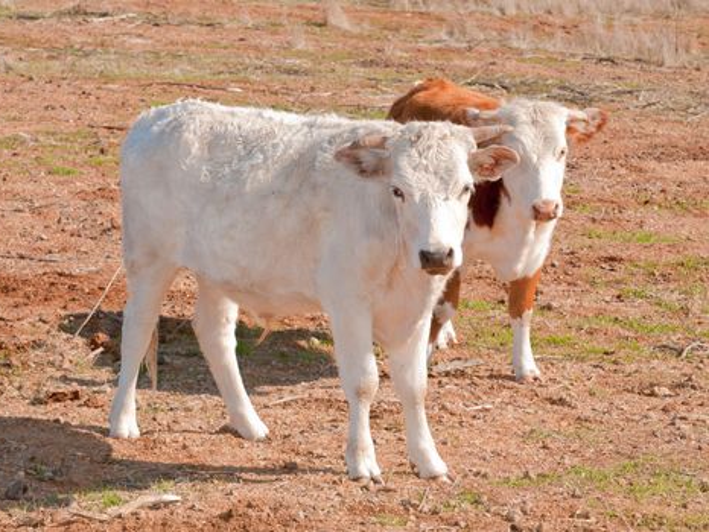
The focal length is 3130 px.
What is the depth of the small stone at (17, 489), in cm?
1643.2
